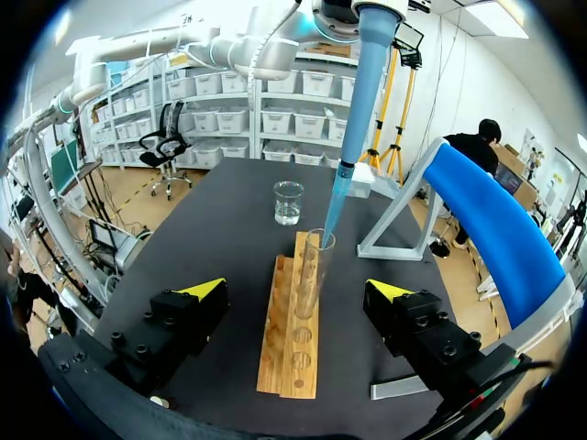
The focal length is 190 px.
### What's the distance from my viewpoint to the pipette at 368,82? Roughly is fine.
68 mm

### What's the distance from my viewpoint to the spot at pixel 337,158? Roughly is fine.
2104 mm

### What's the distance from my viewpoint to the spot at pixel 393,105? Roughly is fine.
1784 mm

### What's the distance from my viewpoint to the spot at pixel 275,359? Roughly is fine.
207 mm

